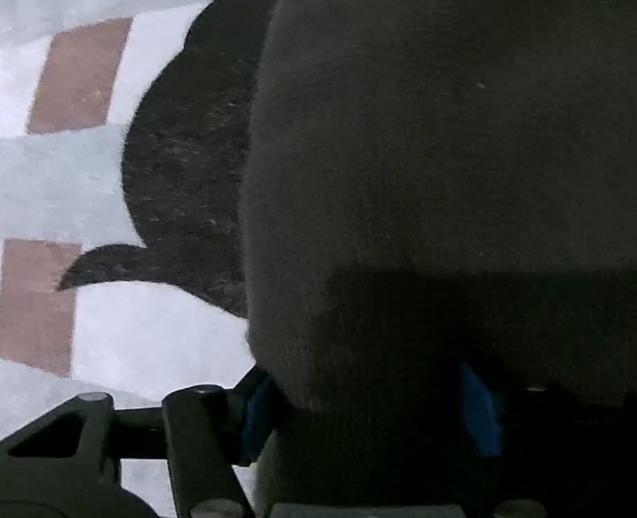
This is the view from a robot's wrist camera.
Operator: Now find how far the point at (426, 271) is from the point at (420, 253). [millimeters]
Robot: 5 millimeters
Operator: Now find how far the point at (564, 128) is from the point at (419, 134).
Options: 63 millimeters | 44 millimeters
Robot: 44 millimeters
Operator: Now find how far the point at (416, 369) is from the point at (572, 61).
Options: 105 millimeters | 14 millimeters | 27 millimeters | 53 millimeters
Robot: 105 millimeters
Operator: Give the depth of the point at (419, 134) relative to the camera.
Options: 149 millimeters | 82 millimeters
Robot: 149 millimeters
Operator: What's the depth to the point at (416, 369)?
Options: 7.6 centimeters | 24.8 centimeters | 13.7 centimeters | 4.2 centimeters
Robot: 13.7 centimeters
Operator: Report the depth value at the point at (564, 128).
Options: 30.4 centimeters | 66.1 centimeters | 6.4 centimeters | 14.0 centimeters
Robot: 14.0 centimeters
